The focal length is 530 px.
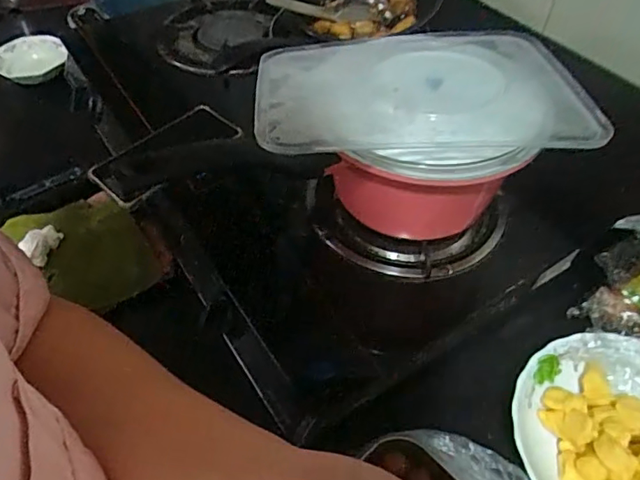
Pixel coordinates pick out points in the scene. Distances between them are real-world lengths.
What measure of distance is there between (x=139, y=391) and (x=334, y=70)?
11.78 inches

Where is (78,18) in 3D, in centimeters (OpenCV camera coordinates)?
(-44.9, -41.2, 97.5)

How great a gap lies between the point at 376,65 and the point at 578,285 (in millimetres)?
328

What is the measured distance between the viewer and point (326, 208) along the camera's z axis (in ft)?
1.643

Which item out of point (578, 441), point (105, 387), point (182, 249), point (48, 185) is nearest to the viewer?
point (105, 387)

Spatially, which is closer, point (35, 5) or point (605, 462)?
point (605, 462)

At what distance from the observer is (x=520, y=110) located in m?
0.395

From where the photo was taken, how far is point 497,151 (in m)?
0.381

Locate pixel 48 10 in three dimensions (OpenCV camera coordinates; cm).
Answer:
(-52.7, -44.5, 101.9)

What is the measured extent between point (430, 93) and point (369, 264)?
0.547ft

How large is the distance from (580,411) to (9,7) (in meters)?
1.168

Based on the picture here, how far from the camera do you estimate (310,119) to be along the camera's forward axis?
37.8 cm

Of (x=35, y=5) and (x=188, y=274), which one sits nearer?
(x=188, y=274)

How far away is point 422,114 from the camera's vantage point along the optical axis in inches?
15.36

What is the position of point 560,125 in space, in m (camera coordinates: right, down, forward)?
(0.174, -0.082, 0.379)

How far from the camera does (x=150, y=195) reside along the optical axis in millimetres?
564

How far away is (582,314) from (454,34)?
0.293m

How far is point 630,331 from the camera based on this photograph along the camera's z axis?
481 mm

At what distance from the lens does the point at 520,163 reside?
0.389 m

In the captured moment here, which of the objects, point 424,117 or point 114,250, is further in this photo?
point 114,250

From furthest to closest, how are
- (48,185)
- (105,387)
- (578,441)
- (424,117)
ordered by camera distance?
(48,185), (578,441), (424,117), (105,387)

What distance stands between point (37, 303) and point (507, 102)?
351 millimetres

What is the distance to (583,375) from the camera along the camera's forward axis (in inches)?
19.09
